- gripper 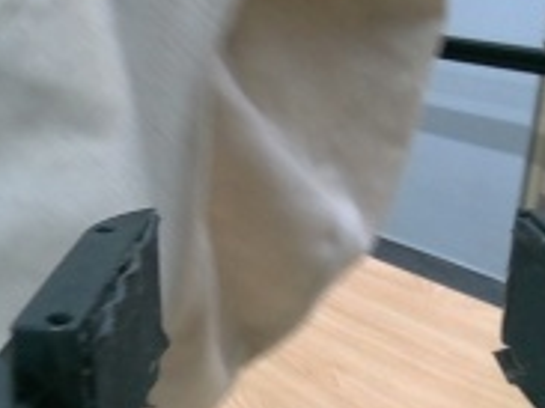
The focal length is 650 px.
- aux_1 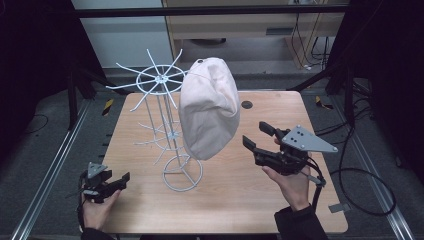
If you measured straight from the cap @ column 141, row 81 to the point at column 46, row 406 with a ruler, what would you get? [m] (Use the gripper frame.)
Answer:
0.110
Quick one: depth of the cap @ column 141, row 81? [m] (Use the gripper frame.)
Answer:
0.166
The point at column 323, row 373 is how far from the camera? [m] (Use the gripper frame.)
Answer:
0.510
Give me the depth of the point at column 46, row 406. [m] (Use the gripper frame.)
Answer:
0.070
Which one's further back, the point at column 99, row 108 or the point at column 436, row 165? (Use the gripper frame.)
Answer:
point at column 436, row 165
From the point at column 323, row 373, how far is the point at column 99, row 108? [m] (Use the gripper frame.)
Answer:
0.387
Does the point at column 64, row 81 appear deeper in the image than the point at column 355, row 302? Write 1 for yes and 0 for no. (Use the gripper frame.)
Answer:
0
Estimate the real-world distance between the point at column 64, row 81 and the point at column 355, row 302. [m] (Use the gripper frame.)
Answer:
0.468
